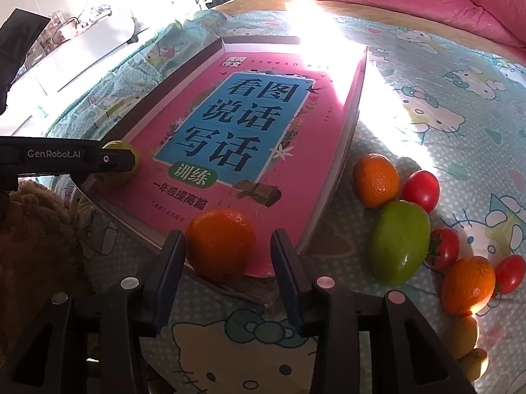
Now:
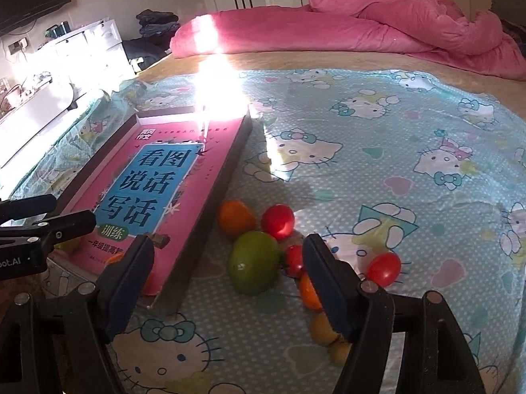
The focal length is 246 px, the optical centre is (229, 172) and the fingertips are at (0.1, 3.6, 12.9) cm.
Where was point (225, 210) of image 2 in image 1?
[370, 165]
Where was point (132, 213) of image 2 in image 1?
[223, 151]
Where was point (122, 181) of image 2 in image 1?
[206, 111]
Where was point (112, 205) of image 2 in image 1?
[191, 139]
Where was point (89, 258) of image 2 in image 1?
[154, 208]
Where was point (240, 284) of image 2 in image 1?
[391, 271]
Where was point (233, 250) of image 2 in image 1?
[380, 223]
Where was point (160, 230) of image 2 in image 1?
[267, 180]
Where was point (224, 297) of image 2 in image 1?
[354, 286]
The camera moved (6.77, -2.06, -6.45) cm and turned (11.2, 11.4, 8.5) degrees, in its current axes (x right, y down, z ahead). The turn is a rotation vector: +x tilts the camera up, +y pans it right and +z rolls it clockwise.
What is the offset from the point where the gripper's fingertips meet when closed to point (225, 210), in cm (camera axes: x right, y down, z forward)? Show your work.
In image 1: (370, 165)
Lens distortion: too large to triangulate
Estimated depth ≈ 22.1 cm
Right of the camera = (x - centre x) × depth / focal length = (225 - 229) × 22.1 / 246 = -0.4 cm
Down from the camera = (y - centre y) × depth / focal length = (210 - 172) × 22.1 / 246 = 3.4 cm
Offset = (right, down, depth) - fingertips = (-0.4, 3.4, 22.1) - (0.1, 3.6, 12.9) = (-0.5, -0.2, 9.2) cm
Would closing now pinch that exact spot? no
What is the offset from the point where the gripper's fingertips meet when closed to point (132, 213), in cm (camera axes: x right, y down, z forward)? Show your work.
In image 1: (223, 151)
Lens distortion: too large to triangulate
Estimated depth ≈ 27.2 cm
Right of the camera ≈ -11.5 cm
Down from the camera ≈ 4.8 cm
Offset = (right, down, depth) - fingertips = (-11.5, 4.8, 27.2) - (0.1, 3.6, 12.9) = (-11.6, 1.2, 14.3) cm
Would closing now pinch that exact spot? no
